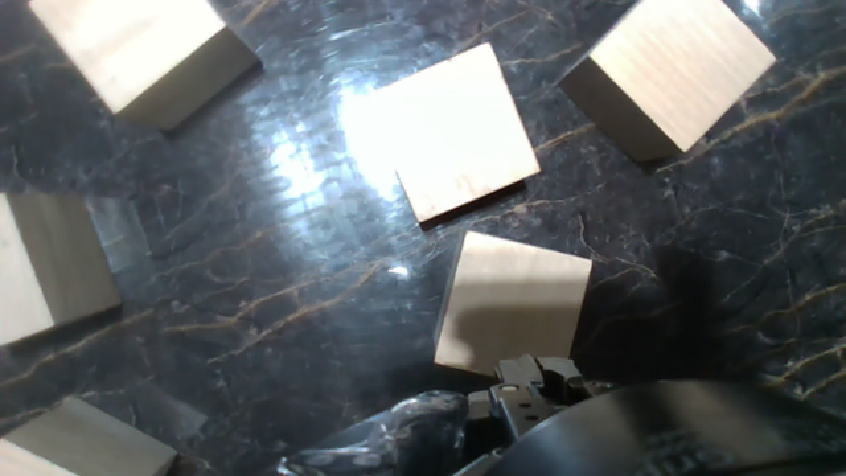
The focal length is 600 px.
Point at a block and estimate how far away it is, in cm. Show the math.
Pixel: (516, 292)
Opposite edges: (449, 295), (576, 327)
Apparent size = sqrt((576 - 449)^2 + (327 - 295)^2) = 131 px
True size ≈ 5.7 cm
Depth = focal length * true size / apparent size = 600 * 5.7 / 131 = 26.1 cm
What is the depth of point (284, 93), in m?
0.312
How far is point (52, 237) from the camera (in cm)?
27.5
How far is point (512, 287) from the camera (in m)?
0.263
